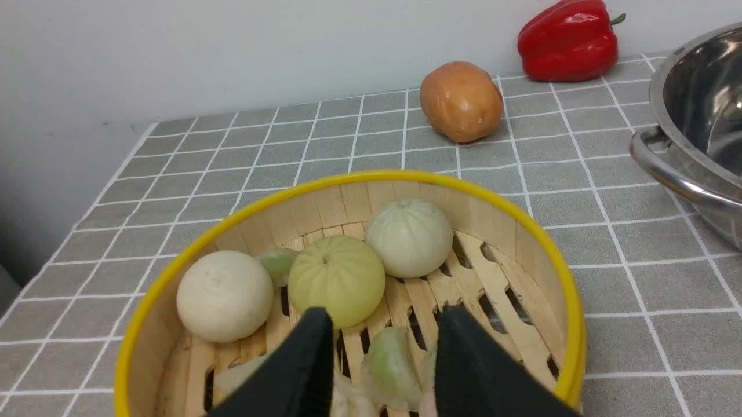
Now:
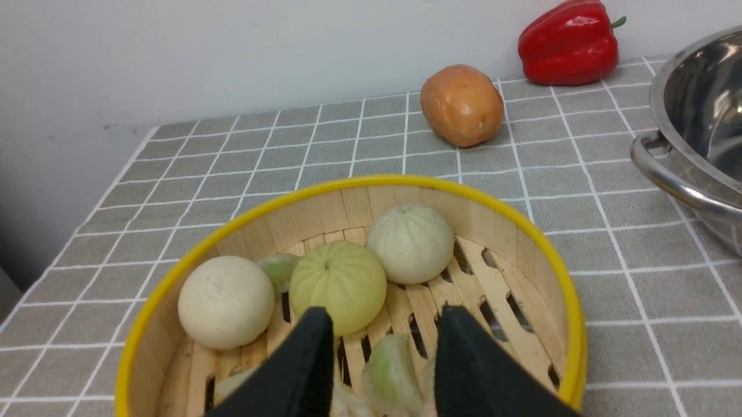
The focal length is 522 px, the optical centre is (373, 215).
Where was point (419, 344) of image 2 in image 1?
[419, 336]
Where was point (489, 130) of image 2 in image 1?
[488, 125]
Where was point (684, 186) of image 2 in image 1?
[683, 181]
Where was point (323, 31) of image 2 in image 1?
[322, 27]
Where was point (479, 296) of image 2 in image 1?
[478, 290]
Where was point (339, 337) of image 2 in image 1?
[339, 330]
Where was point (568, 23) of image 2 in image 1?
[568, 20]
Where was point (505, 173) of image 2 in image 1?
[504, 168]
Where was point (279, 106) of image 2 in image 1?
[278, 103]
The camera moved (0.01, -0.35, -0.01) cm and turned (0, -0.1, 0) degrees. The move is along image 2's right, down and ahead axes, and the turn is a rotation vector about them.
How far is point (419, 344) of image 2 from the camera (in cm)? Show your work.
In image 1: (419, 336)
Lens distortion: small
With the camera's turn undone = (419, 336) rotated by (0, 0.1, 0) degrees = (420, 336)
Shift in y = 336 - 344 = -8 px, too small to triangulate
Estimated depth ≈ 26.5 cm
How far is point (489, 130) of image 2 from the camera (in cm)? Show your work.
In image 1: (488, 125)
Lens distortion: small
With the camera's turn undone = (488, 125) rotated by (0, 0.1, 0) degrees = (489, 125)
Shift in y = 125 - 130 = -5 px, too small to triangulate
Estimated depth ≈ 38.0 cm
